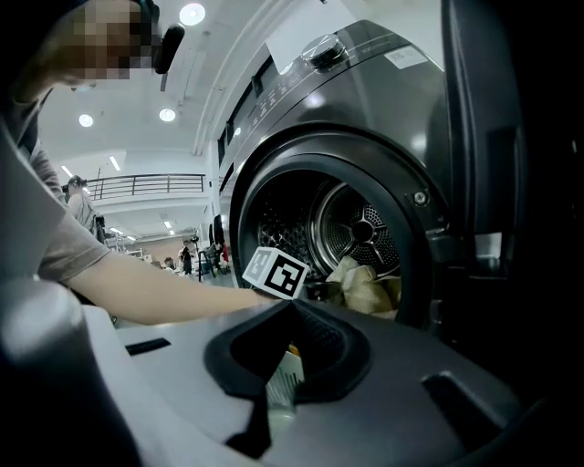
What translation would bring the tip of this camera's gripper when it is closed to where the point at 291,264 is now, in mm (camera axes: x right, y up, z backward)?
(7, 0, -108)

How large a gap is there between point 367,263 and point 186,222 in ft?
19.785

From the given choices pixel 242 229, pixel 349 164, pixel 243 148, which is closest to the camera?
pixel 349 164

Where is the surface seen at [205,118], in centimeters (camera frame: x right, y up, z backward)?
(-267.6, 353.8, -315.8)

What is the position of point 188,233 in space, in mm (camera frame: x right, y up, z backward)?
(-3915, -113, -4526)

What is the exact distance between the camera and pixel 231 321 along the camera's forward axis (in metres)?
0.065

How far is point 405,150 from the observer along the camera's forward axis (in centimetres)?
8.9

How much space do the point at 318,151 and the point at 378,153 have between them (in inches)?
3.07

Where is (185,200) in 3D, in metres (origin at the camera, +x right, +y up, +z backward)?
(-3.640, 1.063, -4.004)

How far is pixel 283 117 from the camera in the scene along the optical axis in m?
0.174

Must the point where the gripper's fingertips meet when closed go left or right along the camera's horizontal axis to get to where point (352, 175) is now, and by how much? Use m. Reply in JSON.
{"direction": "right", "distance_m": 0.075}

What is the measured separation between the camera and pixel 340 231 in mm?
655

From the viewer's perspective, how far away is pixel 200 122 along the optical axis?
3232 mm

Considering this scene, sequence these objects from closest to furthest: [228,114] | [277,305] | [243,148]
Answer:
1. [277,305]
2. [243,148]
3. [228,114]

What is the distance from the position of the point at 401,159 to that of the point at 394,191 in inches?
1.24

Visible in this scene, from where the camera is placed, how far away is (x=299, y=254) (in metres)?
0.671

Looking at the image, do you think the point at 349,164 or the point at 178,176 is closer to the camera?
the point at 349,164

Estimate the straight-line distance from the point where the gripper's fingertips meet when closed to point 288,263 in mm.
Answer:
107

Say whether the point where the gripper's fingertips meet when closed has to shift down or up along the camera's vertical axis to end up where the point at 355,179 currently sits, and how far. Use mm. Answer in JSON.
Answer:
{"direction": "up", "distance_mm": 110}

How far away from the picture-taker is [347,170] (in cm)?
14.2

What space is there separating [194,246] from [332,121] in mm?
4974

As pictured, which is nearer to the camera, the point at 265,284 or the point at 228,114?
the point at 265,284

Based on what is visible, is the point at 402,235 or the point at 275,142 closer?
the point at 402,235

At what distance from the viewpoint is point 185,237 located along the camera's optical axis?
14.576 ft

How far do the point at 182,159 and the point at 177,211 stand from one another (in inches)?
79.52

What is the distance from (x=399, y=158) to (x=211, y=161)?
16.532ft

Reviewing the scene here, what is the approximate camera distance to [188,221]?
15.163 feet
